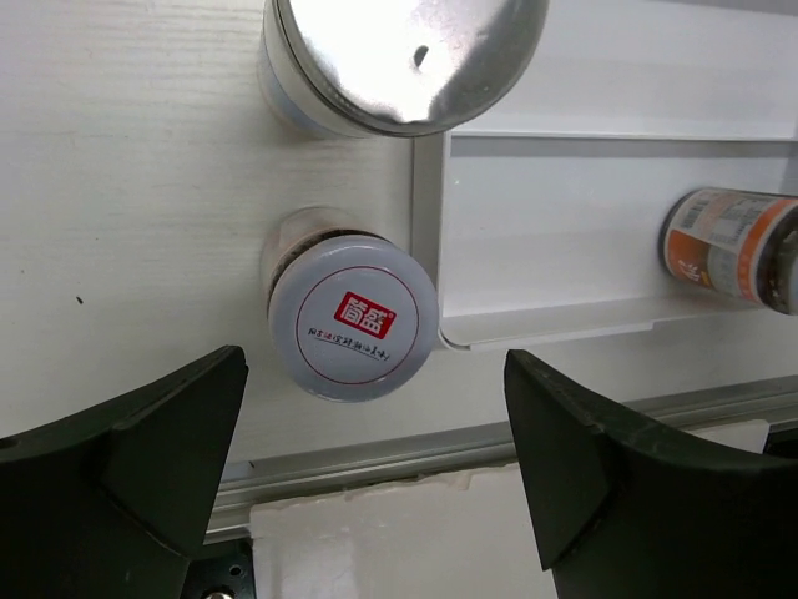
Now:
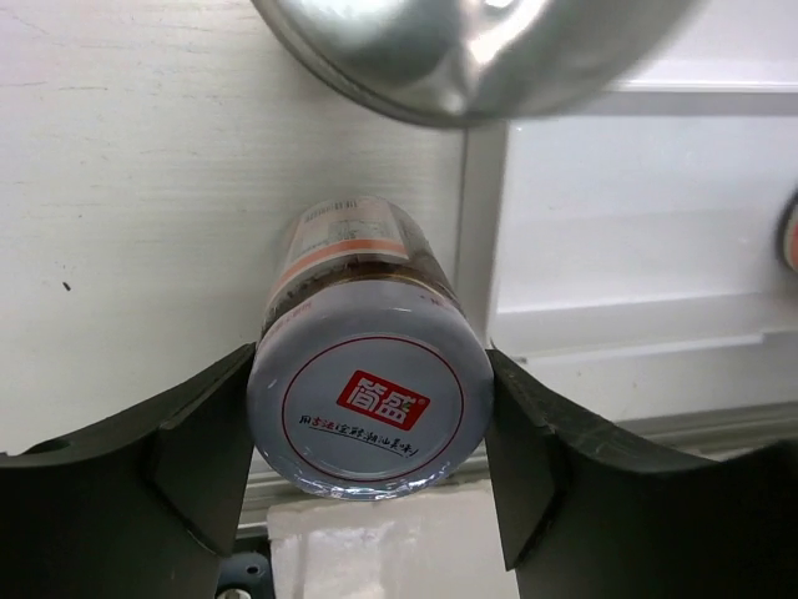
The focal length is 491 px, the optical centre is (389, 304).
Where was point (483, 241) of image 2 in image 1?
[430, 252]
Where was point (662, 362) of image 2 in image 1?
[583, 357]
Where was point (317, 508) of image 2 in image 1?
[295, 505]
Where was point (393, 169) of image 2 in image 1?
[356, 198]
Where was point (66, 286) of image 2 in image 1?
[79, 300]
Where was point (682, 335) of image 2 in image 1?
[591, 326]
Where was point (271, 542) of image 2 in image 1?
[253, 541]
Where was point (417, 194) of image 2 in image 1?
[375, 218]
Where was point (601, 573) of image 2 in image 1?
on the gripper
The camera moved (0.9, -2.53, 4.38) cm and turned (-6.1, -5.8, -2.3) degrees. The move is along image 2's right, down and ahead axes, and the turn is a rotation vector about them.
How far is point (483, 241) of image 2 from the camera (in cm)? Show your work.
Match in image 1: (430, 252)
Lens distortion: small
Corrected for the turn = (430, 252) rotated by (6.1, 5.8, 2.3) degrees = (485, 200)
Disparity in y = 200 − 241 = -41 px
Pixels from centre = 200 − 304 = -104 px
Depth = (focal length × move down − pixels from centre × move ahead) ÷ disparity = (491 × (-2.53) − (-104) × 4.38) ÷ (-41) = (-1242.23 − (-455.52)) ÷ (-41) = -786.71 ÷ (-41) = 19.2 cm
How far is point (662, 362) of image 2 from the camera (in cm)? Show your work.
Match in image 1: (583, 357)
Lens distortion: small
Corrected for the turn = (583, 357) rotated by (6.1, 5.8, 2.3) degrees = (640, 315)
Disparity in y = 315 − 362 = -47 px
Pixels from centre = 315 − 304 = 11 px
Depth = (focal length × move down − pixels from centre × move ahead) ÷ disparity = (491 × (-2.53) − 11 × 4.38) ÷ (-47) = (-1242.23 − 48.18) ÷ (-47) = -1290.41 ÷ (-47) = 27.5 cm
